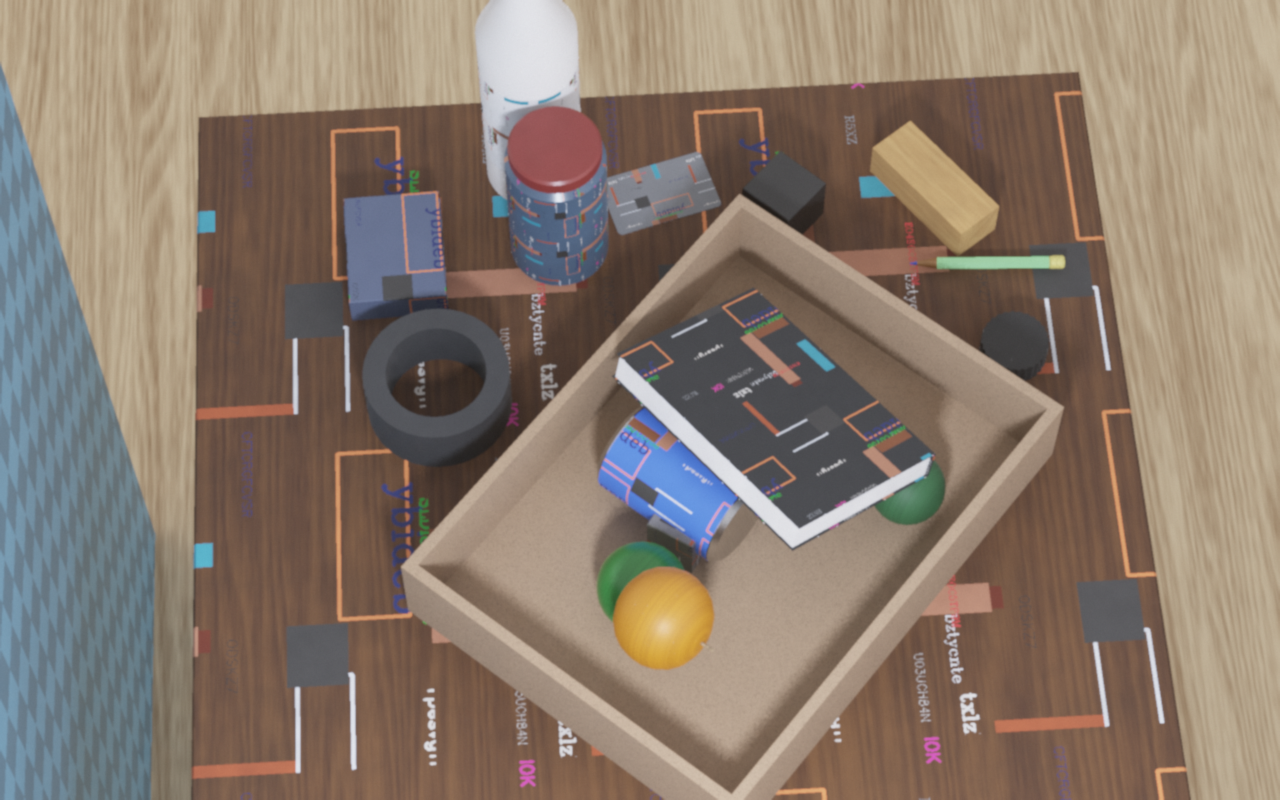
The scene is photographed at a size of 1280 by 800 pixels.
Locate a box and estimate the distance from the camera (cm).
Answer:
(394, 255), 236.4 cm

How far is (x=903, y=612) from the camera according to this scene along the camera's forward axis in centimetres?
218.9

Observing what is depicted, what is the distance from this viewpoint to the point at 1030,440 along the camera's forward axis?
7.326 feet

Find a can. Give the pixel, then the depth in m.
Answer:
(672, 486), 2.220 m

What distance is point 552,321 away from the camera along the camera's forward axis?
7.770ft

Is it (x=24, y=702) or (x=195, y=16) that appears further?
(x=195, y=16)

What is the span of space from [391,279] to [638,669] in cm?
36.9

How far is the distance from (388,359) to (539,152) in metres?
0.194

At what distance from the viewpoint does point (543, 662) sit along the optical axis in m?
2.150

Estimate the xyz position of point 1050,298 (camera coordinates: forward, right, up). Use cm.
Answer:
(237.7, 32.0, 7.9)

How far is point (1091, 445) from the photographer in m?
2.315

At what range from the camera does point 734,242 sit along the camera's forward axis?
2.363m

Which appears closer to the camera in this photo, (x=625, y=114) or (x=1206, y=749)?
(x=625, y=114)

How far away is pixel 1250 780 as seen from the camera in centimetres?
301.0

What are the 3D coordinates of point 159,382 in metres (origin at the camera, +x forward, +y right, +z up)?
(3.227, -0.508, 0.019)

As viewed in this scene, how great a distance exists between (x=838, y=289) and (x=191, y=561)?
3.412ft

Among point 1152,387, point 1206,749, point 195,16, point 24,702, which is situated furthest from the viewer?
point 195,16

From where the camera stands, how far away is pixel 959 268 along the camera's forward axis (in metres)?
2.384

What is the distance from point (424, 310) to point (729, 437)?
0.277 metres
